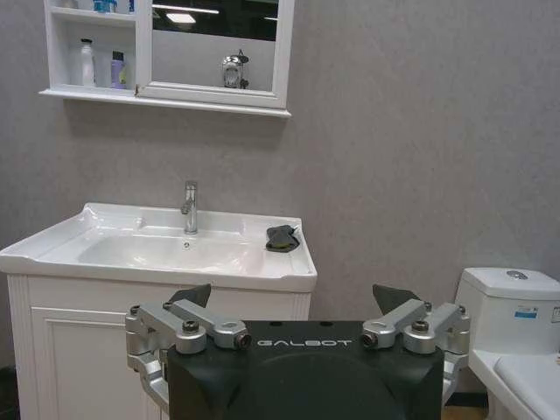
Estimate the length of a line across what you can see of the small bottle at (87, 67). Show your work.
Actual span ≈ 15.0 cm
Edge pixels: (86, 38), (89, 85)
Span in the image = sqrt((89 - 86)^2 + (85 - 38)^2) = 47 px
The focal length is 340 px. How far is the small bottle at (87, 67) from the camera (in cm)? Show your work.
Distance from the camera = focal length * actual span / span in the image = 340 * 15.0 / 47 = 108.5 cm
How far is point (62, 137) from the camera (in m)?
1.236
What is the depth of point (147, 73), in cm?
107.9
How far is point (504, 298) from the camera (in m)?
1.219
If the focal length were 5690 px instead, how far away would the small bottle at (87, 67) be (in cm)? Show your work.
Distance from the camera = focal length * actual span / span in the image = 5690 * 15.0 / 47 = 1816.0 cm
